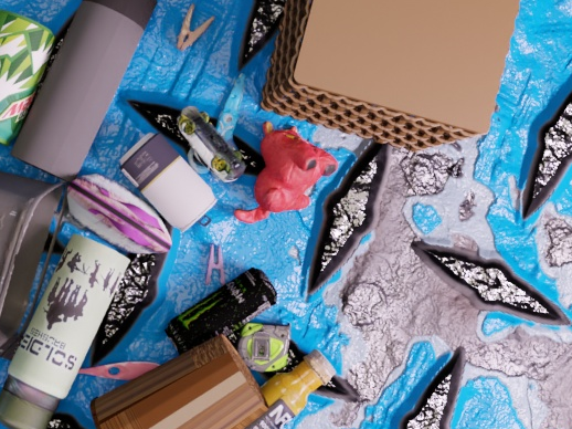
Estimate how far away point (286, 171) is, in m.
1.182
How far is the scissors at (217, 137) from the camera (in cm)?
124.3
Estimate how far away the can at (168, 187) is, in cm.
120.8
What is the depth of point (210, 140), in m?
1.198
